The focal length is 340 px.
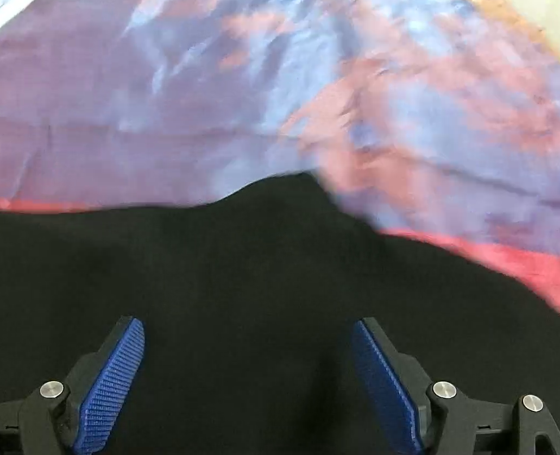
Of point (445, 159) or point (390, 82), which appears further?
point (390, 82)

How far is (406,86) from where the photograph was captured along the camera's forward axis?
28.8cm

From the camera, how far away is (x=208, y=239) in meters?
0.155

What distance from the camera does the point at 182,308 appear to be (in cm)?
13.5

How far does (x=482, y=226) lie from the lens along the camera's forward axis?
216 mm

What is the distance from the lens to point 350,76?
0.909 ft

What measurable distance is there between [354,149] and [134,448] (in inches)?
8.64

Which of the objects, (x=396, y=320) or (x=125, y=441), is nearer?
(x=125, y=441)

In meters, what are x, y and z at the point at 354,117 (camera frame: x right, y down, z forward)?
(0.059, -0.085, 0.247)

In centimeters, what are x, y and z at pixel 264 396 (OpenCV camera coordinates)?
(-0.5, 6.7, 12.1)

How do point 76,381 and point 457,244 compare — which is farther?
point 457,244

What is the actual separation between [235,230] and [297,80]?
0.536 feet

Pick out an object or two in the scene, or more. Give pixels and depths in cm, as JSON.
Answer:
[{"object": "pants", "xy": [195, 281], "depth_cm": 14.2}]

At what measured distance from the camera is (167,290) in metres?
0.137

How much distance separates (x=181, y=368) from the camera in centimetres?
12.1

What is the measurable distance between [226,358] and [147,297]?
1.69 inches

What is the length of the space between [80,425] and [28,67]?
33.0 centimetres

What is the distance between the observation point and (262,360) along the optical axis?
0.130m
